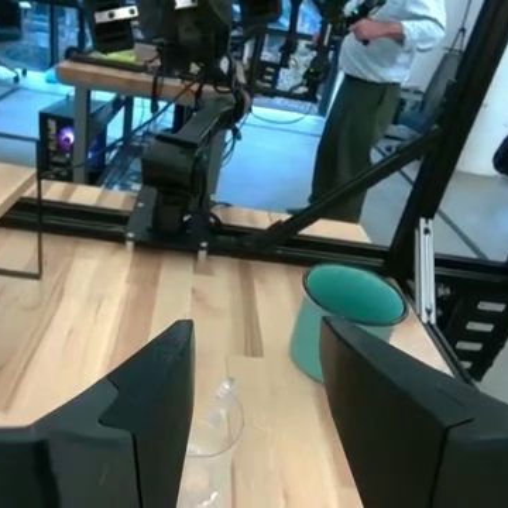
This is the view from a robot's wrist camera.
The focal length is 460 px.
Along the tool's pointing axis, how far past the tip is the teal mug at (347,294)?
381 mm

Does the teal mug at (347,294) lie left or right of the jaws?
Right

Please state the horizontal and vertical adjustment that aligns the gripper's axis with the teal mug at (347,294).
Right by 142 mm, down by 160 mm

